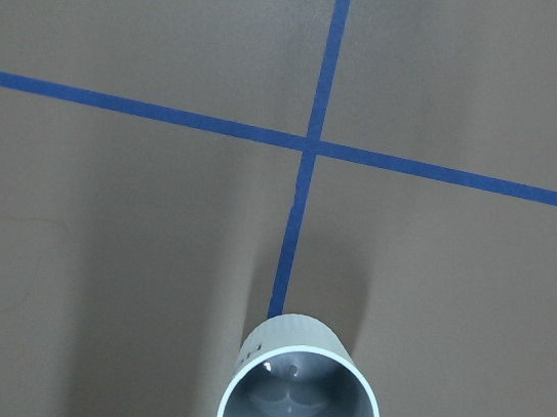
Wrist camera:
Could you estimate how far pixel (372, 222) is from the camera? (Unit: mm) About 332 mm.
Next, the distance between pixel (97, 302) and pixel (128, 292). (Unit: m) About 0.022 m.
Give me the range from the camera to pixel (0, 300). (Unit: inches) About 13.0 in.
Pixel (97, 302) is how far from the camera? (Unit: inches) About 13.0 in.
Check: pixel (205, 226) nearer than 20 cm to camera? No.
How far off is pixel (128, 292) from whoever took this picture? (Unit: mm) About 331 mm.
